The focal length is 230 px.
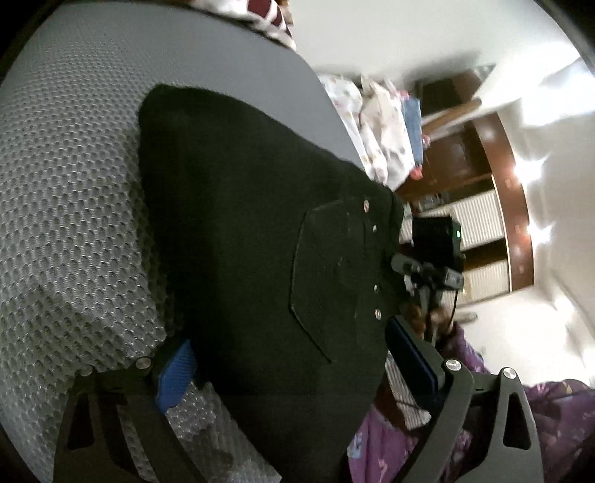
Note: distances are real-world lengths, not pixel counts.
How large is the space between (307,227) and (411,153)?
101.4cm

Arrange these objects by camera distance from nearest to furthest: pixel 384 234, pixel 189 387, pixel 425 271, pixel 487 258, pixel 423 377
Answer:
pixel 423 377 → pixel 189 387 → pixel 384 234 → pixel 425 271 → pixel 487 258

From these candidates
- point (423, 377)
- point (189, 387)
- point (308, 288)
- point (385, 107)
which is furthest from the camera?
point (385, 107)

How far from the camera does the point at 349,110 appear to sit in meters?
0.743

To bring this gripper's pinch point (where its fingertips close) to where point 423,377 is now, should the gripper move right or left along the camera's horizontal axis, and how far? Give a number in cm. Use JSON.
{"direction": "right", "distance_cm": 5.0}

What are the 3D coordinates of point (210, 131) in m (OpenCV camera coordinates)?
(-0.043, -0.058, 0.094)

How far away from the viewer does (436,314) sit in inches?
12.46

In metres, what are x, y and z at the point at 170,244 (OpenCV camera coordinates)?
(-0.058, -0.003, 0.092)

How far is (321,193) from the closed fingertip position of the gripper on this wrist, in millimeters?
76

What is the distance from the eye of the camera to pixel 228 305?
0.311ft

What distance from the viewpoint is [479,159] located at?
2.817 meters

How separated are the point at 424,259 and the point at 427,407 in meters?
0.287

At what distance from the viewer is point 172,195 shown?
3.46 inches

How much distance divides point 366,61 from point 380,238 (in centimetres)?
95.3

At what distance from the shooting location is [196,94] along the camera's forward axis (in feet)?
0.296

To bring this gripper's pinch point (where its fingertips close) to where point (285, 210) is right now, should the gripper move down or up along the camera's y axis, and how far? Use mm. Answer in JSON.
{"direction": "up", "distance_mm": 57}

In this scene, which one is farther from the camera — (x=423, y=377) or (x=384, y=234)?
(x=384, y=234)

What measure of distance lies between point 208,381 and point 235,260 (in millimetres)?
68

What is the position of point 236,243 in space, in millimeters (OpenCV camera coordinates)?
(-28, -4, 100)

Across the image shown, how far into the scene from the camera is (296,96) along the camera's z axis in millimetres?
314

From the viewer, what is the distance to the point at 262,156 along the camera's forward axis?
0.372 feet

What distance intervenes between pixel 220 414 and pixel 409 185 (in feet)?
13.951

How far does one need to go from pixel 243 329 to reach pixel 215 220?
5.0cm

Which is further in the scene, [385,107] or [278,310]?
[385,107]

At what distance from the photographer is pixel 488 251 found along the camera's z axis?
3.300 m

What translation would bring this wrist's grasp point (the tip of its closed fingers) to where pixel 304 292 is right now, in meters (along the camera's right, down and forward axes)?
(0.003, -0.012, -0.003)

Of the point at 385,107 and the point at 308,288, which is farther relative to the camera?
the point at 385,107
